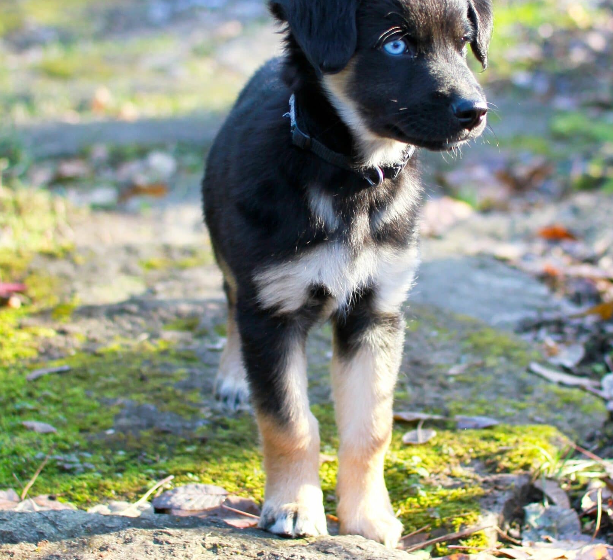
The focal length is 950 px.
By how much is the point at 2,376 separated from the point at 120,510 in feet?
3.10

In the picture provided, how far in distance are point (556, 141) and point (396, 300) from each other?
393 centimetres

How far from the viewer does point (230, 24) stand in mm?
9400

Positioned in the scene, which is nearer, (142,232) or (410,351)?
(410,351)

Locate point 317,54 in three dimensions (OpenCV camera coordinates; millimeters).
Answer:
(30, -638, 2683)

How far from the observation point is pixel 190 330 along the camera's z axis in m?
4.01

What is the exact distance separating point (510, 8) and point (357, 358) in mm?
6716

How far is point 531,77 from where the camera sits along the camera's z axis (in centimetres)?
751

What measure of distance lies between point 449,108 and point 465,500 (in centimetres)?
121

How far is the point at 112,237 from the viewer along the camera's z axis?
490cm

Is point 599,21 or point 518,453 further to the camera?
point 599,21

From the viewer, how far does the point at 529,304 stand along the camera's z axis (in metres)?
4.27

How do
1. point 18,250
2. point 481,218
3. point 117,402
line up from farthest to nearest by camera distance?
point 481,218
point 18,250
point 117,402

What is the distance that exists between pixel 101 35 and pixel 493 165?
4739 millimetres

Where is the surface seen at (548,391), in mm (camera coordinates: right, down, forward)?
(913, 418, 3569)

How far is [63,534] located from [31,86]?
18.3 ft

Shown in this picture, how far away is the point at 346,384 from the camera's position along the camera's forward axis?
2878 mm

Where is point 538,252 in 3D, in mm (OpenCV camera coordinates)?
(1195, -142, 4855)

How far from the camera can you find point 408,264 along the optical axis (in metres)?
2.91

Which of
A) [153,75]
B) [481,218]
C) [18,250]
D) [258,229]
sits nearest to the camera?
[258,229]

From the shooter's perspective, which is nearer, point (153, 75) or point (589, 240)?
point (589, 240)

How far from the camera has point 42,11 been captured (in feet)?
31.6

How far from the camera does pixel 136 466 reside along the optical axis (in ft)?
10.1
